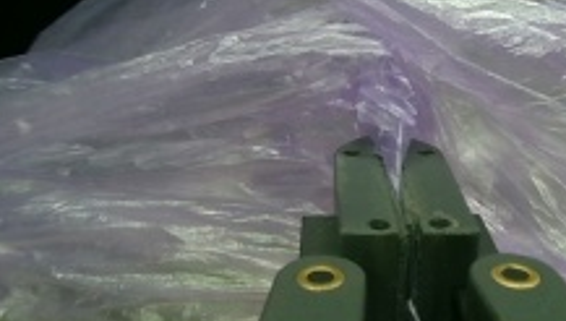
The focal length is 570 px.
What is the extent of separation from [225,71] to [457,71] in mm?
66

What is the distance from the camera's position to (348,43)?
0.157 metres

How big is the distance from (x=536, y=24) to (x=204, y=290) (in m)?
0.127

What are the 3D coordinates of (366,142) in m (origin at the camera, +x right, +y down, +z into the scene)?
(0.018, -0.004, 0.121)

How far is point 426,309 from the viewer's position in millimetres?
80

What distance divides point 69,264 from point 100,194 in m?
0.019

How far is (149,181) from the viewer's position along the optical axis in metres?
0.140

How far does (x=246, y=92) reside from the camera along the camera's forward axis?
0.148 metres

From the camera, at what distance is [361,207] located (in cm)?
8.6

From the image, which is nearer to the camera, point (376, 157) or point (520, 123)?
point (376, 157)

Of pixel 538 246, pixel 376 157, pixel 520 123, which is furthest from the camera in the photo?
pixel 520 123

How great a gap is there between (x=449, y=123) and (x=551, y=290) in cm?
9.2

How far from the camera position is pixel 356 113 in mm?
144

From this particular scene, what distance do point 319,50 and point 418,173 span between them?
6.6 centimetres

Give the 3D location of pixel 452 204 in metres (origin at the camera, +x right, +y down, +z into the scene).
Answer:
(0.026, 0.007, 0.085)

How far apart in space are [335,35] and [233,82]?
3.3 cm

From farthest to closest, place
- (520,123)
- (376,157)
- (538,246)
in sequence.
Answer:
(520,123) → (538,246) → (376,157)

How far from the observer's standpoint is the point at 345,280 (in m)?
0.071

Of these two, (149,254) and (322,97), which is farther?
(322,97)

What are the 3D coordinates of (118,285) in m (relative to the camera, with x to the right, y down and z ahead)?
(-0.033, 0.025, 0.120)

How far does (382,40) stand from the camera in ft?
0.525

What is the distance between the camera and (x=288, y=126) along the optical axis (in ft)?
0.485

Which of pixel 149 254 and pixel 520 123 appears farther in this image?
pixel 520 123
